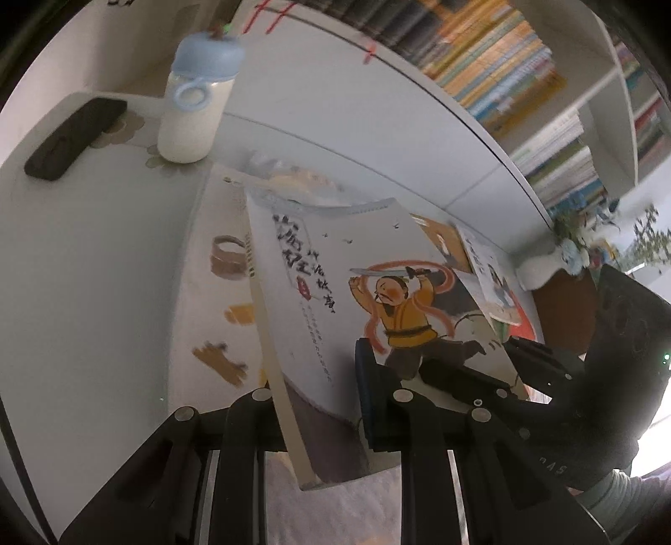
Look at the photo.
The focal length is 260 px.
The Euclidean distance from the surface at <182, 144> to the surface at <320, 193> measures 17cm.
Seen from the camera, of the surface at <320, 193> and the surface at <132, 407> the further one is the surface at <320, 193>.
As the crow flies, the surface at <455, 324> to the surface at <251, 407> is 14cm.
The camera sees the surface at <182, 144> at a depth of 20cm.
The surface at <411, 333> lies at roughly 15cm from the camera.
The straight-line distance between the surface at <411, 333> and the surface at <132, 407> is 19cm.
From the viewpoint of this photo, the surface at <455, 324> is 15cm away.
